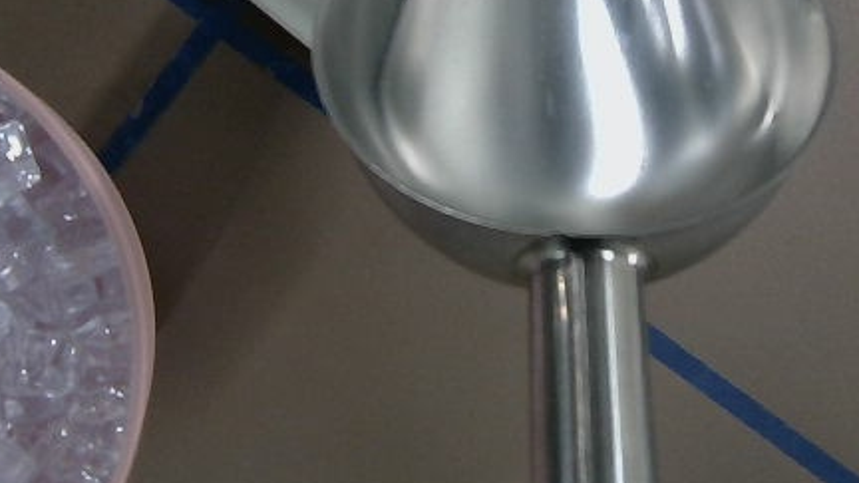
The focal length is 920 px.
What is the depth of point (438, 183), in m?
0.156
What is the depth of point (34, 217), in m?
0.266
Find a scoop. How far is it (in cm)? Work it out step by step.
Location: (573, 44)
Endpoints: (414, 230), (830, 49)
Size in pixels = √((830 - 414)² + (230 - 49)²) = 454 px
Physical size ≈ 8.6 cm
Distance = focal length · physical size / size in pixels = 920 · 8.6 / 454 = 17.4 cm
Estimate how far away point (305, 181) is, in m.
0.349
